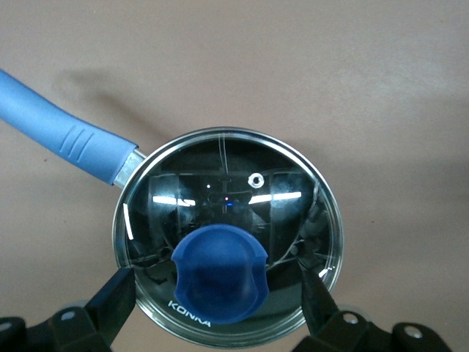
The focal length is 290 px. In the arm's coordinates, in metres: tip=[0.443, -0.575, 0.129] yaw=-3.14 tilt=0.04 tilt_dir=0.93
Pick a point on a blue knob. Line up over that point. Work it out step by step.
Blue knob: at (222, 287)
Where the gripper would land: (220, 279)
Offset right in the picture ≈ 0.002 m
Offset up in the picture ≈ -0.005 m
Picture right, in the arm's axes = (cos(yaw), sin(yaw)) = (cos(-3.14), sin(-3.14)) = (-1.000, -0.002)
Picture up, in the arm's axes = (-sin(yaw), cos(yaw)) = (0.002, -1.000)
Move = offset right × picture right + offset up × picture up = 0.002 × (-1.000, -0.002) + (-0.005) × (0.002, -1.000) = (-0.002, 0.005) m
Goal = tip + move = (0.443, -0.575) + (-0.002, 0.005) = (0.441, -0.570) m
Distance to move = √((-0.002)² + 0.005²) = 0.005 m
Lined up before the move (within 0.02 m)? 0.005 < 0.02, so yes
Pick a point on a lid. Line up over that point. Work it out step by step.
Lid: at (238, 180)
Where the gripper would land: (220, 279)
Offset right in the picture ≈ 0.012 m
Offset up in the picture ≈ 0.057 m
Picture right, in the arm's axes = (cos(yaw), sin(yaw)) = (cos(-3.14), sin(-3.14)) = (-1.000, -0.002)
Picture up, in the arm's axes = (-sin(yaw), cos(yaw)) = (0.002, -1.000)
Move = offset right × picture right + offset up × picture up = 0.012 × (-1.000, -0.002) + 0.057 × (0.002, -1.000) = (-0.012, -0.057) m
Goal = tip + move = (0.443, -0.575) + (-0.012, -0.057) = (0.431, -0.632) m
Distance to move = √((-0.012)² + (-0.057)²) = 0.058 m
Lined up before the move (within 0.02 m)? 0.058 ≥ 0.02, so no
